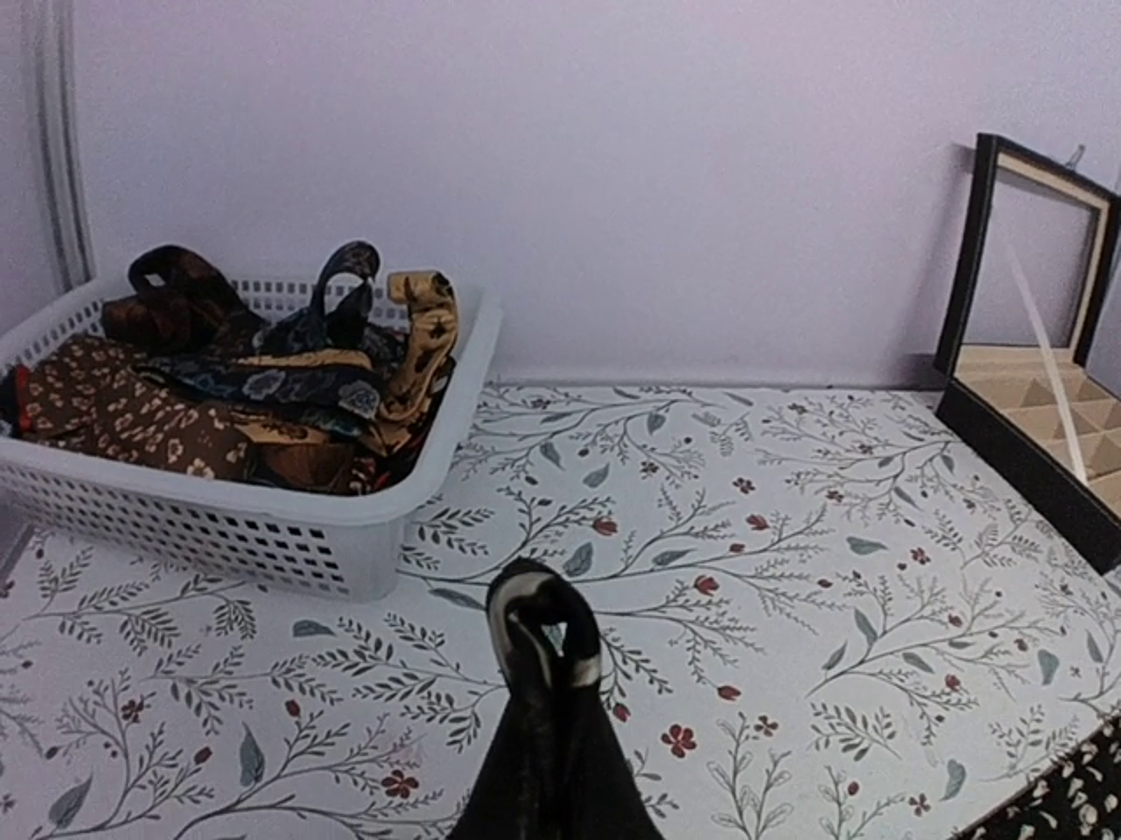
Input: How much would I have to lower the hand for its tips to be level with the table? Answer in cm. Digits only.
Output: 16.1
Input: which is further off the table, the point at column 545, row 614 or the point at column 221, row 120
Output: point at column 221, row 120
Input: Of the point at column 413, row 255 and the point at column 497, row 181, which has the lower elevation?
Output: point at column 413, row 255
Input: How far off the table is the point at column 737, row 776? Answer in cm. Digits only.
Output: 0.0
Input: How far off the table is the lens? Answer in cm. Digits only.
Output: 25.5
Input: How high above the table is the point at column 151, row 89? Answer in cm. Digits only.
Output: 25.4
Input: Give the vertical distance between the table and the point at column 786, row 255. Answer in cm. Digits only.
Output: 12.3
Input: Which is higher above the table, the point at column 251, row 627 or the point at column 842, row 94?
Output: point at column 842, row 94
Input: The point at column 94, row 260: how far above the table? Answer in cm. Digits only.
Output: 11.3
